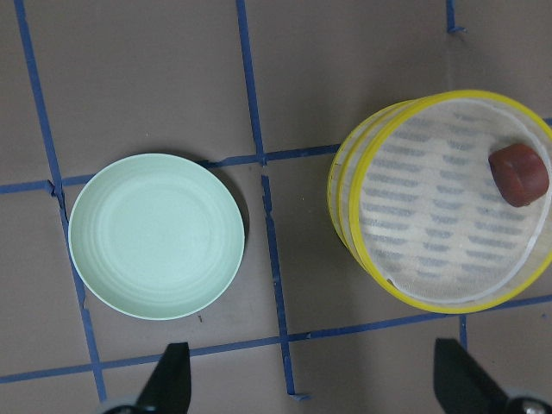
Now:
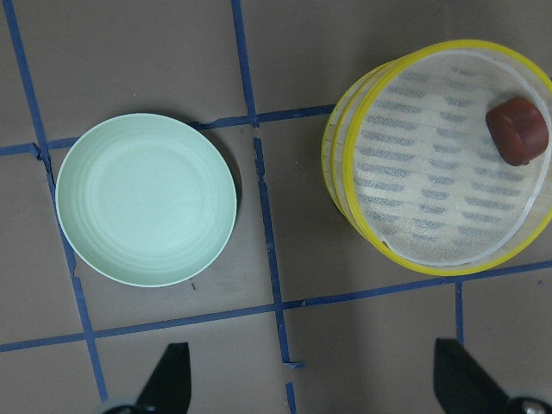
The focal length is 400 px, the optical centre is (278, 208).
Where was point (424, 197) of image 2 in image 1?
[428, 236]
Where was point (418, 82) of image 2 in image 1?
[422, 127]
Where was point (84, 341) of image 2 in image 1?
[90, 372]
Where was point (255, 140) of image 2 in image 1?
[263, 177]
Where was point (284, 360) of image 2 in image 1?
[289, 393]
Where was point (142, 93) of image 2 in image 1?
[155, 132]
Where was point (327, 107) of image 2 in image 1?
[333, 146]
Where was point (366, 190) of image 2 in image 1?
[372, 229]
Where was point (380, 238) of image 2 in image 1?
[385, 276]
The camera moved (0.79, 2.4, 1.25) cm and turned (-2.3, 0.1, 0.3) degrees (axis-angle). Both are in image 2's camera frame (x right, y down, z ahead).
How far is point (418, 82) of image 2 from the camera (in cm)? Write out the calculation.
Match in image 1: (422, 127)
Lens distortion: small
Without the rotation = (422, 127) rotated by (2.3, -0.1, -0.3) degrees = (422, 109)
Disparity in y = 109 - 82 = 27 px
Pixels from centre = 109 - 208 = -99 px
Depth = (focal length × move down - pixels from centre × move ahead) / disparity = (400 × 2.4 - (-99) × 1.25) / 27 = (960 - (-123.75)) / 27 = 1083.75 / 27 = 40.1 cm
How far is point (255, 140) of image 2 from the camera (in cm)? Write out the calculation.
Match in image 1: (263, 177)
Lens distortion: small
Without the rotation = (263, 177) rotated by (2.3, -0.1, -0.3) degrees = (262, 161)
Disparity in y = 161 - 140 = 21 px
Pixels from centre = 161 - 208 = -47 px
Depth = (focal length × move down - pixels from centre × move ahead) / disparity = (400 × 2.4 - (-47) × 1.25) / 21 = (960 - (-58.75)) / 21 = 1018.75 / 21 = 48.5 cm
